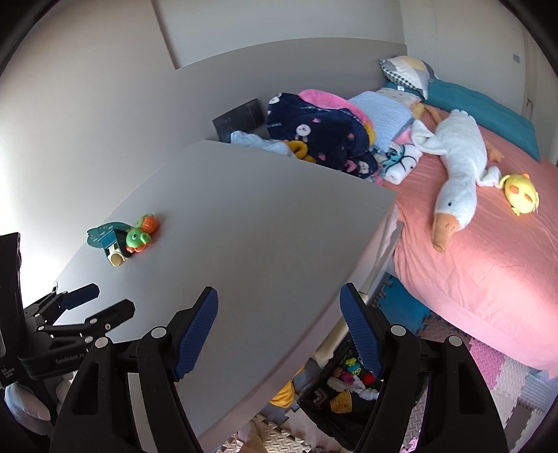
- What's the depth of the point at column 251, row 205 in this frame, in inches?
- 11.7 inches
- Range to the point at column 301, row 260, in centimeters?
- 22.4 centimeters
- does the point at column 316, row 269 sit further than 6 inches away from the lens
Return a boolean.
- True
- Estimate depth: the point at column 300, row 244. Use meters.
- 0.237 meters
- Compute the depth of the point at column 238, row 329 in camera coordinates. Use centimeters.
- 18.9 centimeters
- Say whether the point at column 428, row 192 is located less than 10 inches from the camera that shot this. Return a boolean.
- False
